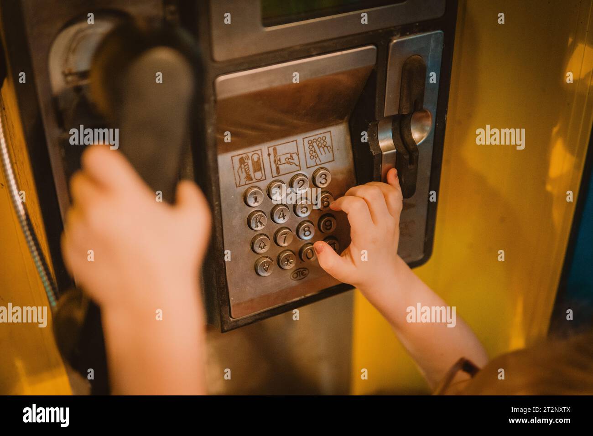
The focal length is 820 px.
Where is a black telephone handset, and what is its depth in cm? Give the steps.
Position in the image: (148, 143)
Endpoints: (92, 392), (163, 27)
Size in pixels = √((163 − 92)² + (392 − 27)²) = 372 px
Actual size ≈ 22.7 cm
Depth = focal length × actual size / size in pixels = 820 × 22.7 / 372 = 50.0 cm
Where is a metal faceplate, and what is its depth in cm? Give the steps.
Position in the image: (285, 155)
Endpoints: (257, 311), (309, 57)
Size in pixels = √((309 − 257)² + (311 − 57)²) = 259 px
Actual size ≈ 17.5 cm
Depth = focal length × actual size / size in pixels = 820 × 17.5 / 259 = 55.4 cm
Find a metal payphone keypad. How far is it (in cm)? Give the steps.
Position in the image: (282, 215)
Endpoints: (247, 315), (312, 132)
Size in pixels = √((312 − 247)² + (315 − 132)²) = 194 px
Actual size ≈ 13.5 cm
Depth = focal length × actual size / size in pixels = 820 × 13.5 / 194 = 57.1 cm
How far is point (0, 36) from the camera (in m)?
0.485
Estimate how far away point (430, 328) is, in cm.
63.8
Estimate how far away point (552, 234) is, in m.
0.738
